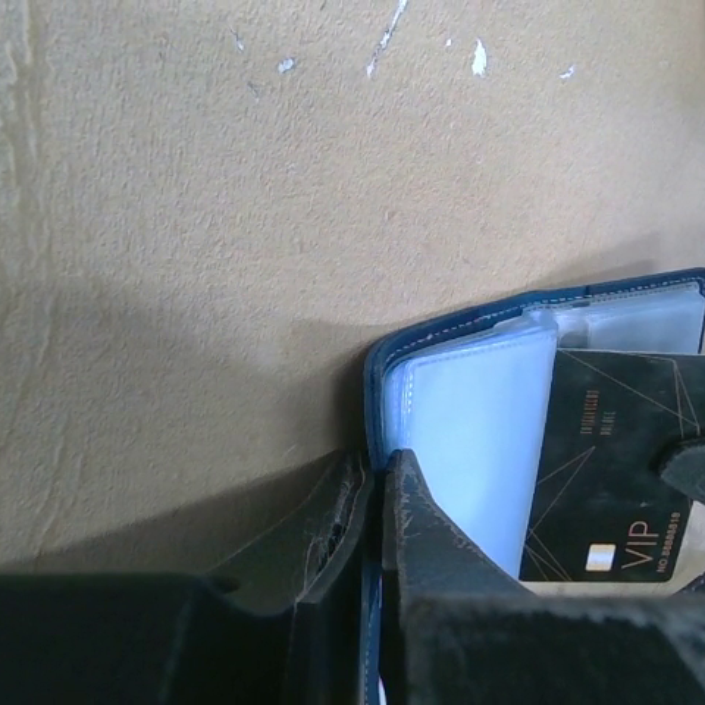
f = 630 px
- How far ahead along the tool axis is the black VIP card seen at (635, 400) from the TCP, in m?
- 0.037 m
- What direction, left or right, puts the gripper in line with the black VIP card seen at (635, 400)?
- right
